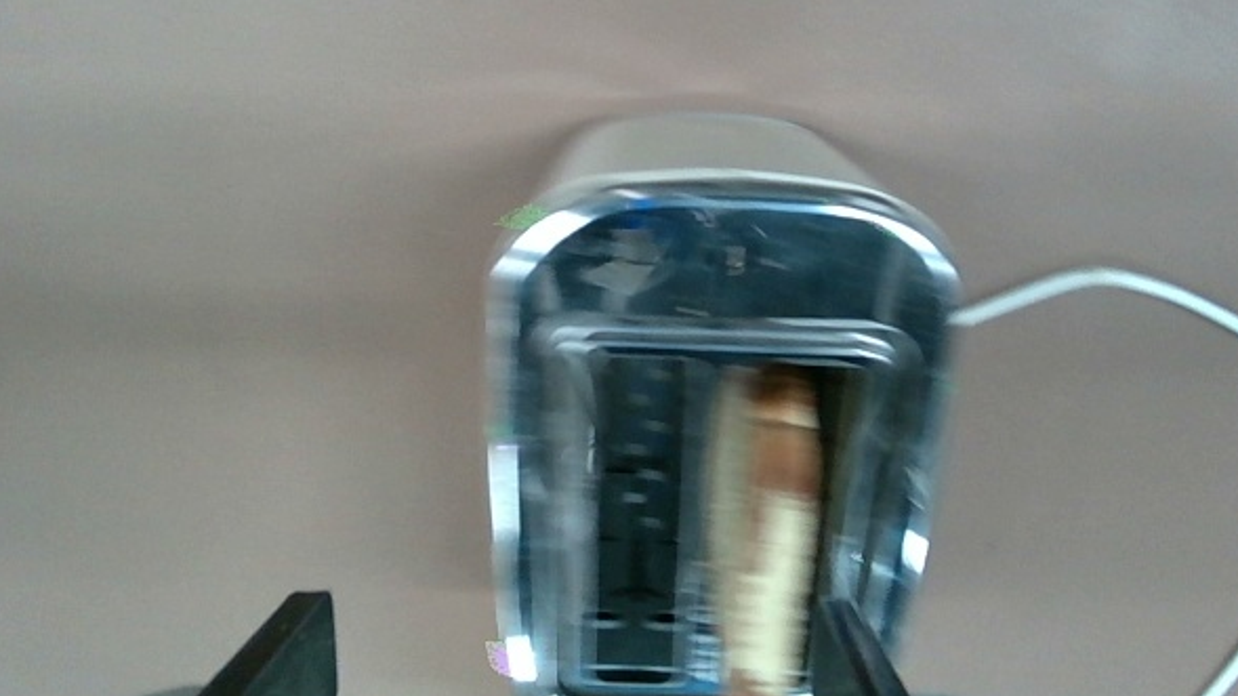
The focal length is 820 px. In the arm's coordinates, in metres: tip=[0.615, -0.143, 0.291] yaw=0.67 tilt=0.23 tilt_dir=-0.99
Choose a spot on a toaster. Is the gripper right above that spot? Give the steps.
Toaster: at (692, 230)
Going straight down, the gripper lands at: (606, 381)
Error right in the picture ~ 0.028 m
Error up in the picture ~ 0.053 m
Picture right, in the arm's axes = (cos(yaw), sin(yaw)) = (cos(0.67), sin(0.67)) = (0.784, 0.621)
Picture up, in the arm's axes = (-sin(yaw), cos(yaw)) = (-0.621, 0.784)
Move = error right * picture right + error up * picture up = 0.028 * (0.784, 0.621) + 0.053 * (-0.621, 0.784) = (-0.011, 0.059) m
Goal = tip + move = (0.615, -0.143) + (-0.011, 0.059) = (0.604, -0.084) m
Length of the move = sqrt((-0.011)**2 + 0.059**2) = 0.060 m
Lined up (within 0.02 m)? 0.060 >= 0.02, so no
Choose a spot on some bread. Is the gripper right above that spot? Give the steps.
Bread: at (774, 537)
Going straight down, the gripper lands at: (606, 381)
Error right in the picture ~ 0.059 m
Error up in the picture ~ -0.061 m
Picture right, in the arm's axes = (cos(yaw), sin(yaw)) = (cos(0.67), sin(0.67)) = (0.784, 0.621)
Picture up, in the arm's axes = (-sin(yaw), cos(yaw)) = (-0.621, 0.784)
Move = error right * picture right + error up * picture up = 0.059 * (0.784, 0.621) + (-0.061) * (-0.621, 0.784) = (0.084, -0.011) m
Goal = tip + move = (0.615, -0.143) + (0.084, -0.011) = (0.699, -0.154) m
Length of the move = sqrt(0.084**2 + (-0.011)**2) = 0.085 m
Lined up (within 0.02 m)? 0.085 >= 0.02, so no
